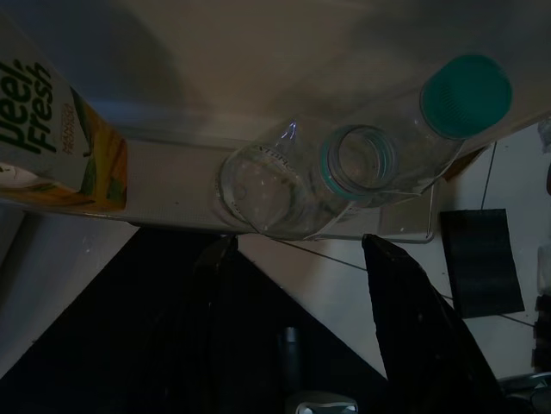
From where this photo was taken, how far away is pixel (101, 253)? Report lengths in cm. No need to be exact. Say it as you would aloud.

sixty-one centimetres

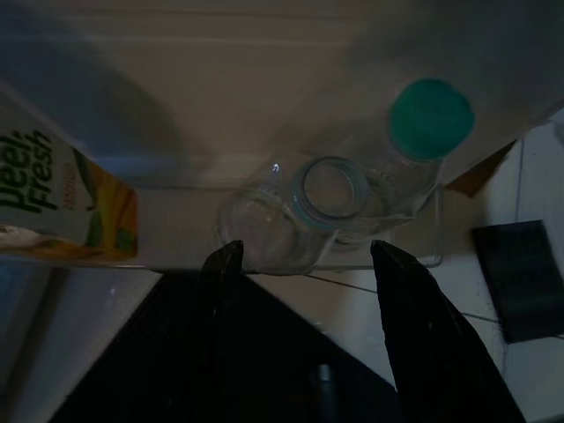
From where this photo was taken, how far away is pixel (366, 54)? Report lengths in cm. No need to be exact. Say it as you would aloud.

twenty-two centimetres

